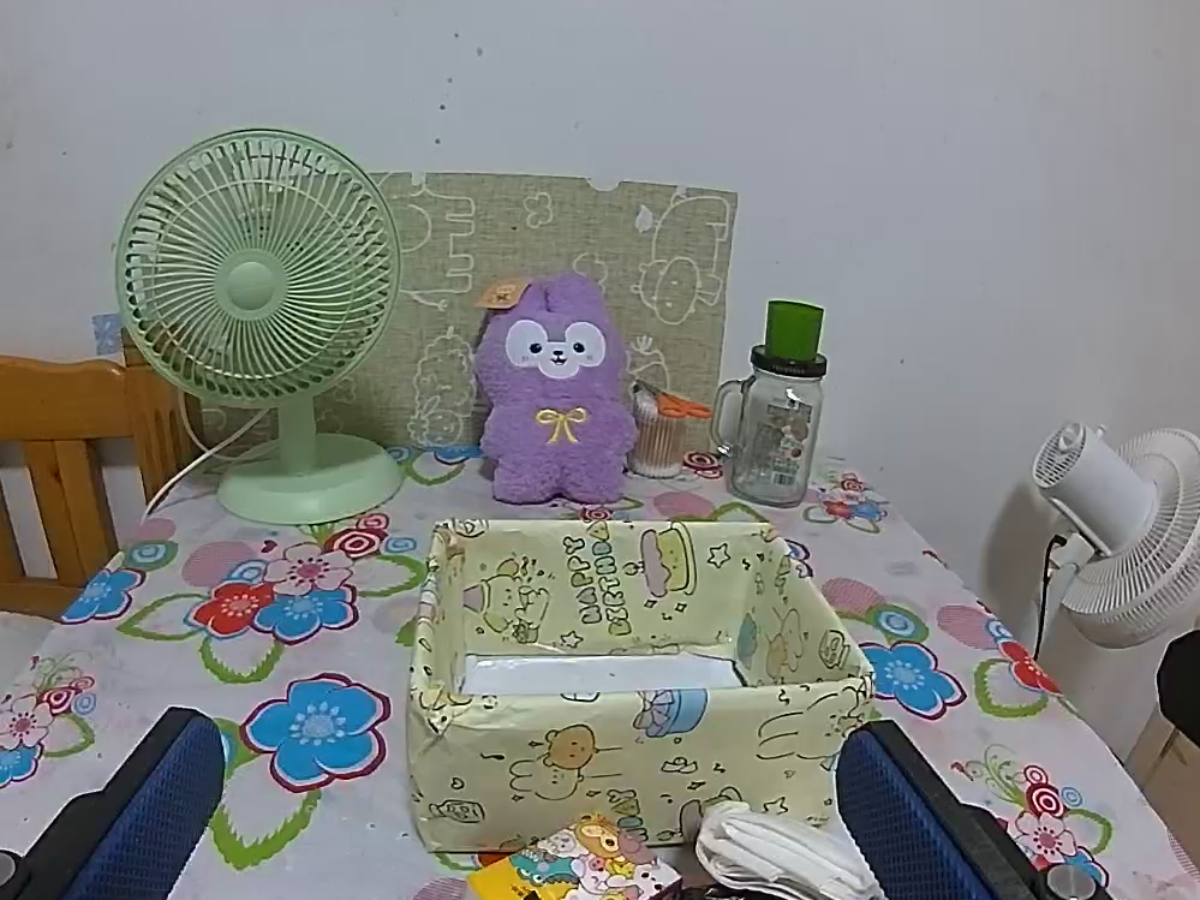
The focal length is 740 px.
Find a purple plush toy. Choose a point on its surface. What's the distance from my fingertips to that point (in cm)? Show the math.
Where the fingertips would meet: pixel (524, 695), depth ≈ 13.1 cm
Purple plush toy: pixel (556, 404), depth ≈ 64.2 cm
Forward = object depth - fingertip depth = 64.2 - 13.1 = 51.1 cm
Right of the fingertips ≈ 2.7 cm
Down from the fingertips ≈ -12.1 cm
Distance = √(forward² + right² + down²) = √(51.1² + 2.7² + (-12.1)²) = 52.6 cm
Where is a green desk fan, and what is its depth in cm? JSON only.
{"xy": [262, 332], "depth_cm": 49.9}
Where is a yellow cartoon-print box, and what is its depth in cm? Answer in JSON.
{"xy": [616, 752], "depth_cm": 28.0}
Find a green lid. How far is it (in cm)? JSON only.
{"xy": [794, 331], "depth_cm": 61.2}
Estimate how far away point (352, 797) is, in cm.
34.3
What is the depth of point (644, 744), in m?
0.28
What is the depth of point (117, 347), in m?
0.71
